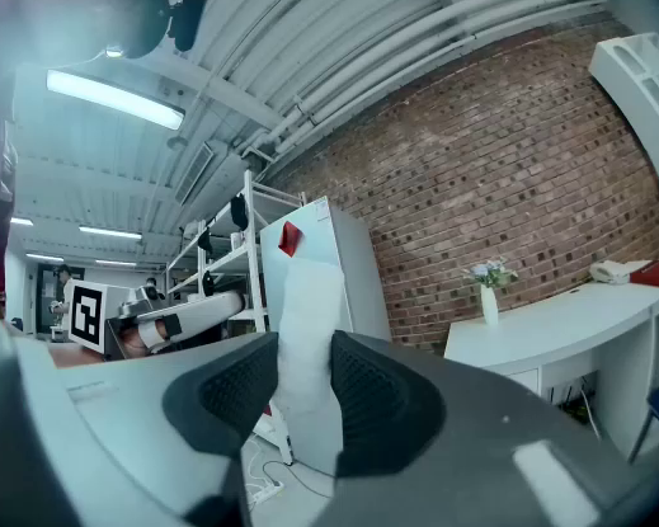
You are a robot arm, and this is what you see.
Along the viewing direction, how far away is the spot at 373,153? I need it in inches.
Its depth is about 54.7 inches.

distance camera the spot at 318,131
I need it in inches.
64.9 inches, roughly.

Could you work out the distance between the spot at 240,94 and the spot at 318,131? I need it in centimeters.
It's about 81.8 centimeters.

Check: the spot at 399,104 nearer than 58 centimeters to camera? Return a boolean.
False

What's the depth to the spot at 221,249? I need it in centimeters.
The spot at 221,249 sits about 201.0 centimeters away.

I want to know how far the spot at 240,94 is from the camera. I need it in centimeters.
It's roughly 120.5 centimeters from the lens.

